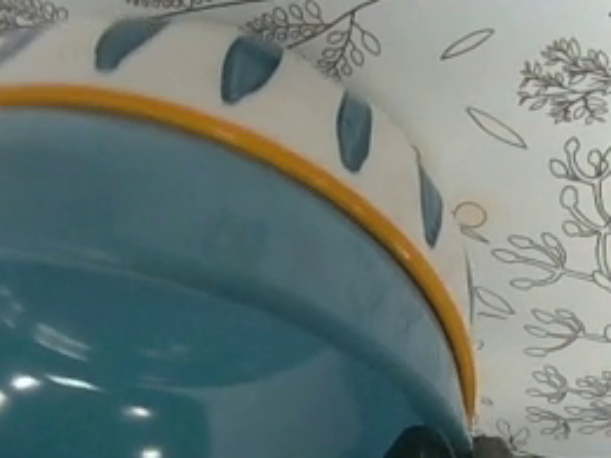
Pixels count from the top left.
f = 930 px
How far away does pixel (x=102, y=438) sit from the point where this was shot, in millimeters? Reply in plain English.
The z-distance from the camera to pixel (x=102, y=438) is 195 millimeters.
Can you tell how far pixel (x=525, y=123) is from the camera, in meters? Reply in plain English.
Pixel (x=525, y=123) sits 0.176 meters from the camera.
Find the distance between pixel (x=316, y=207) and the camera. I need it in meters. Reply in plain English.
Pixel (x=316, y=207) is at a depth of 0.126 meters.
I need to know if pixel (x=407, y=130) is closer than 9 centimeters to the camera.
Nope.
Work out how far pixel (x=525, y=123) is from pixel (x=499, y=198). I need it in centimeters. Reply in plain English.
The vector from pixel (x=525, y=123) to pixel (x=499, y=198) has a length of 1.9 centimeters.
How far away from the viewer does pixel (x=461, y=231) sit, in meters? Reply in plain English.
Pixel (x=461, y=231) sits 0.198 meters from the camera.
